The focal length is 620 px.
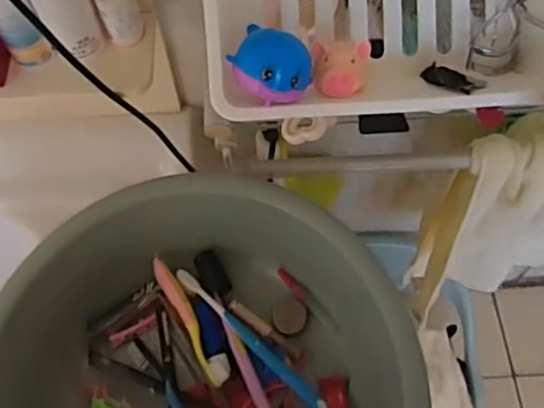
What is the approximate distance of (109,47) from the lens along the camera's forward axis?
0.544 meters

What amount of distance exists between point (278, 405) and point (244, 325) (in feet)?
0.247

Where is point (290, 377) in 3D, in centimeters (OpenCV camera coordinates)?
(1.6, 15.2, 60.6)

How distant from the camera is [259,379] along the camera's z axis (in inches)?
23.80

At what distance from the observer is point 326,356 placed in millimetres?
631

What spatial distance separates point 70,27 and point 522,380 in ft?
4.347

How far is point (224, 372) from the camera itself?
1.991 feet

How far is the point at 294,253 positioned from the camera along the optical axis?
0.641 metres

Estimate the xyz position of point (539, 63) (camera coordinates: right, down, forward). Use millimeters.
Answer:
(163, -87, 375)

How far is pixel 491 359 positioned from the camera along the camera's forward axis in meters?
1.536

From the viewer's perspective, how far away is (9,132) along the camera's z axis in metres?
0.785

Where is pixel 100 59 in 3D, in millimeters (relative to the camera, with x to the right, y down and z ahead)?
(-152, -128, 527)

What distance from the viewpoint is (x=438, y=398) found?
3.949ft

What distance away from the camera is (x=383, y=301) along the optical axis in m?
0.525
